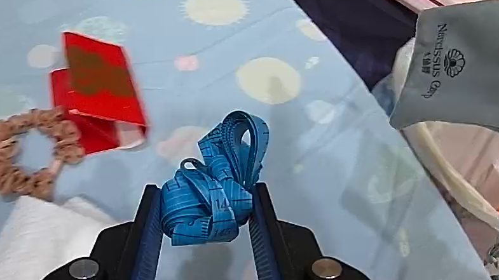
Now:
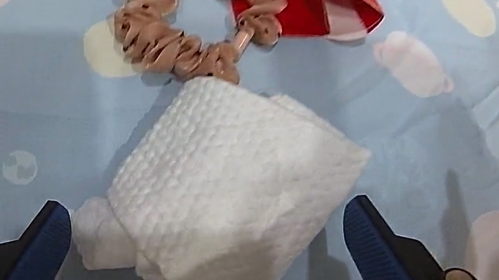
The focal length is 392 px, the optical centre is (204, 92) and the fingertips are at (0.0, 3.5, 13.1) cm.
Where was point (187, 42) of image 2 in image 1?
[17, 175]
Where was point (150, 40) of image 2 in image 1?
out of view
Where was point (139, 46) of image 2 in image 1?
out of view
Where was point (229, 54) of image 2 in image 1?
[44, 177]
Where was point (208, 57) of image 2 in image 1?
[30, 181]
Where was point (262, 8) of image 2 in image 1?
[64, 142]
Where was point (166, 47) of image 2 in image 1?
[7, 180]
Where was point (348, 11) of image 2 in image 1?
[132, 126]
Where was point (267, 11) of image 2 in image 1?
[68, 143]
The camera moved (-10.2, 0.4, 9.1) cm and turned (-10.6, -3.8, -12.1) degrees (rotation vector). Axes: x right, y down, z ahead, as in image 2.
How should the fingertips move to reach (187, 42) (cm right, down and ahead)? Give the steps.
Same point in image 1: (17, 175)
Lens distortion: too large to triangulate
Depth by eye: about 15.0 cm
Right of the camera = (x - centre x) * depth / focal length = (187 - 204) * 15.0 / 392 = -0.7 cm
Down from the camera = (y - centre y) * depth / focal length = (42 - 92) * 15.0 / 392 = -1.9 cm
From the fingertips = (right, down, depth) - fingertips = (-0.7, -1.9, 15.0) - (0.0, 3.5, 13.1) = (-0.7, -5.4, 1.9) cm
Would the fingertips close on that exact spot? no
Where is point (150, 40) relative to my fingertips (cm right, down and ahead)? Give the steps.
Same point in image 1: out of view, so can't triangulate
Depth by eye: about 15.1 cm
Right of the camera = (x - centre x) * depth / focal length = (150 - 204) * 15.1 / 392 = -2.1 cm
Down from the camera = (y - centre y) * depth / focal length = (40 - 92) * 15.1 / 392 = -2.0 cm
From the fingertips = (right, down, depth) - fingertips = (-2.1, -2.0, 15.1) - (0.0, 3.5, 13.1) = (-2.1, -5.5, 2.0) cm
Would the fingertips close on that exact spot? no
